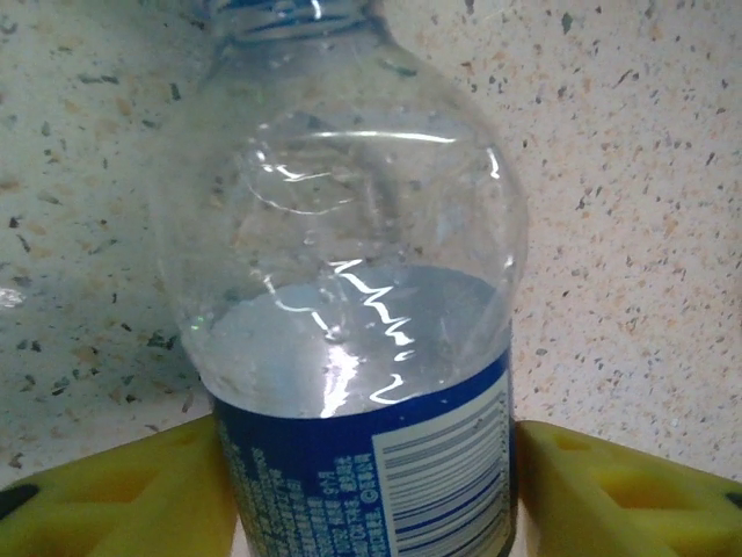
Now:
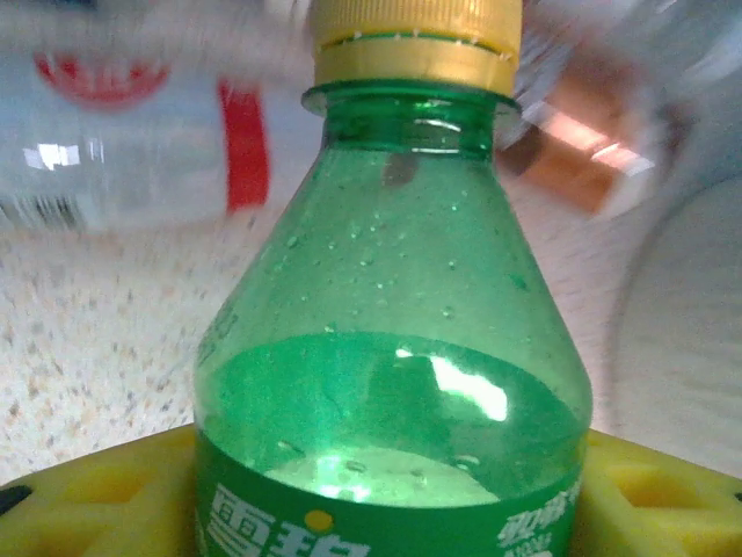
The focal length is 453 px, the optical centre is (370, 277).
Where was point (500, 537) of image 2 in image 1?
moved
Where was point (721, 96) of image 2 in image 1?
out of view
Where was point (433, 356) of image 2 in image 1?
moved
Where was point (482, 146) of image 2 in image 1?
moved
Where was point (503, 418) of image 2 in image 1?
moved
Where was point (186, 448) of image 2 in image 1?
on the gripper
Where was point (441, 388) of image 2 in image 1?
moved
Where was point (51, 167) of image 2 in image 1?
out of view
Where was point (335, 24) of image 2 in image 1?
out of view
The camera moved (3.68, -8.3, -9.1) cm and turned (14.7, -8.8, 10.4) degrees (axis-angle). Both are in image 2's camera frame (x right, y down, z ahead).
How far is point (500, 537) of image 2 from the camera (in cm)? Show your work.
Same point in image 1: it moved, so can't triangulate
Depth ≈ 5.2 cm
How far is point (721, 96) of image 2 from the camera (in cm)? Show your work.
Same point in image 1: out of view, so can't triangulate
Depth ≈ 24.6 cm
